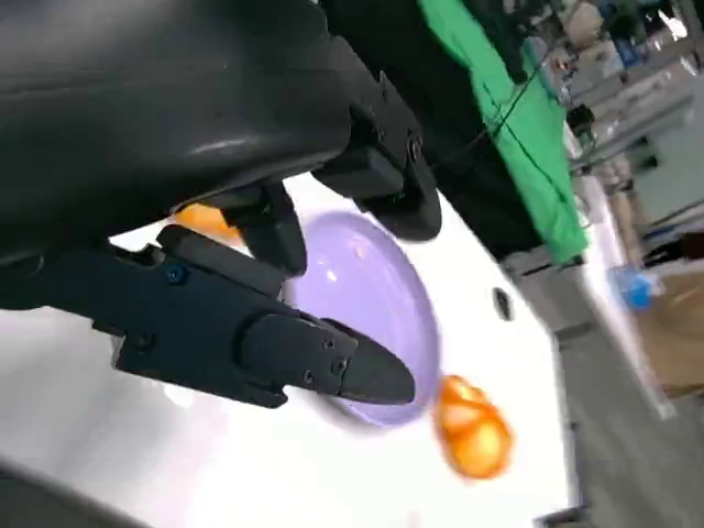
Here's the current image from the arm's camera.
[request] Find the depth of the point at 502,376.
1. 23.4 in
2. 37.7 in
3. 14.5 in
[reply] 1
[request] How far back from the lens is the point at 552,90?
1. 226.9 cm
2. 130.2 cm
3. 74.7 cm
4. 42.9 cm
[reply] 2
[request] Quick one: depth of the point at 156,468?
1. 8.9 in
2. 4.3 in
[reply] 1
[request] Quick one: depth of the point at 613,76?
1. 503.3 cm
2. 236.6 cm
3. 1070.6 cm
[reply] 1
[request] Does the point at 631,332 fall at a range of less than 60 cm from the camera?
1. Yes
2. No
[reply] 2
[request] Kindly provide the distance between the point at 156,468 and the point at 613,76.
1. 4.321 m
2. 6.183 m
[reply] 2
